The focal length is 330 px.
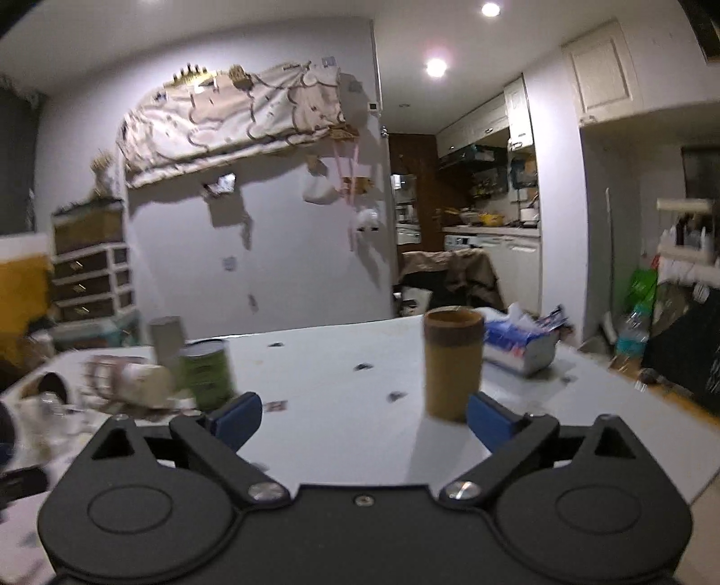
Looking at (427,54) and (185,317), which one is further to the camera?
(427,54)

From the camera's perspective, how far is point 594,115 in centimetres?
114.7

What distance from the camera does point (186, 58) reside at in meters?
1.012

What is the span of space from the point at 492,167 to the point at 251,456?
3.365m

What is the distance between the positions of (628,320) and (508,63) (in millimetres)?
1631

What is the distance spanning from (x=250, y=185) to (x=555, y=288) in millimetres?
1734

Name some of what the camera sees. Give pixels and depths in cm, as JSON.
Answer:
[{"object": "blue tissue pack", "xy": [524, 344], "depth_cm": 43.6}]

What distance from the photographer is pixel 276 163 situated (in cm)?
121.8

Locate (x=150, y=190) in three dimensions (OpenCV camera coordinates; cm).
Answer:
(-92.5, -52.1, 114.3)

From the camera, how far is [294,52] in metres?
1.104

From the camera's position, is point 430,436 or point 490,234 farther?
point 490,234

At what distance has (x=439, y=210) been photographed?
3482 millimetres

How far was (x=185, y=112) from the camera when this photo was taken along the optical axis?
1.072 meters

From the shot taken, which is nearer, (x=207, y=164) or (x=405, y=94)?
(x=207, y=164)

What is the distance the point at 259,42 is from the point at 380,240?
3.543 ft

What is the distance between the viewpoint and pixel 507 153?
2.718 metres

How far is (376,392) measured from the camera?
1.512 feet

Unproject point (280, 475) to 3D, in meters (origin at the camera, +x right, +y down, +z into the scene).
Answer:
(-0.087, 0.163, 0.298)
